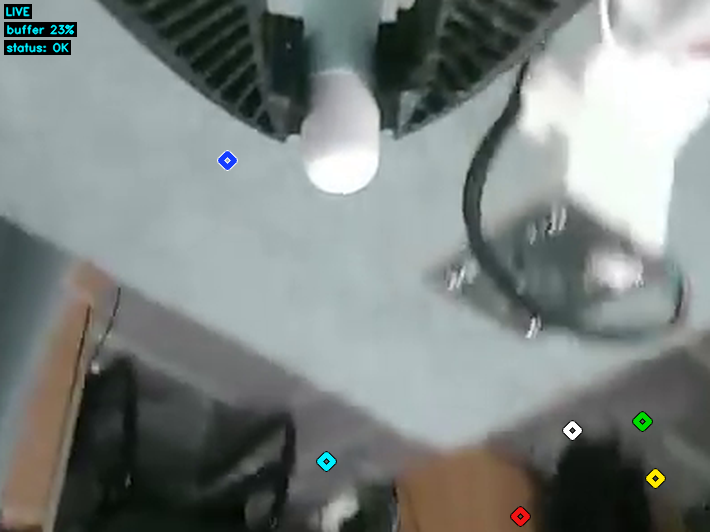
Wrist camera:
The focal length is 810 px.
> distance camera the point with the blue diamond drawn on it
Approx. 0.50 meters
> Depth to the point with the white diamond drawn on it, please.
Approx. 2.15 meters
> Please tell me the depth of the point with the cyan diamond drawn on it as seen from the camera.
Approx. 2.12 meters
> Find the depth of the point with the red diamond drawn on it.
Approx. 2.13 meters
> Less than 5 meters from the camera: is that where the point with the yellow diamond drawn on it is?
Yes
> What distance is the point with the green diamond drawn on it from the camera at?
Approx. 2.12 meters
